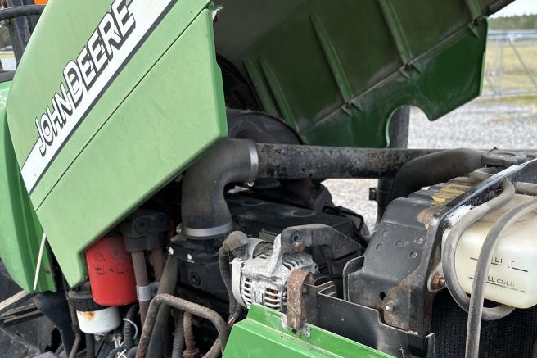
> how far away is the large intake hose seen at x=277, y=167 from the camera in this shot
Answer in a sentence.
The z-distance from the camera to the large intake hose seen at x=277, y=167 is 59.7 inches.
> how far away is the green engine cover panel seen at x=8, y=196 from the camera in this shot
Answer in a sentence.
The z-distance from the camera to the green engine cover panel seen at x=8, y=196 is 67.9 inches.
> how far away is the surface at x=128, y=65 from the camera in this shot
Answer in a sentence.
The z-distance from the camera to the surface at x=128, y=65 is 52.0 inches.
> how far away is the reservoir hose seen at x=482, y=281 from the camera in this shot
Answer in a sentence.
The z-distance from the camera to the reservoir hose seen at x=482, y=281 is 43.9 inches.
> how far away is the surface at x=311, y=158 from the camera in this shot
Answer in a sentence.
The z-distance from the camera to the surface at x=311, y=158 is 61.8 inches.
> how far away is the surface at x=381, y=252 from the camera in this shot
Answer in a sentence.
The z-distance from the camera to the surface at x=381, y=252 is 49.9 inches.
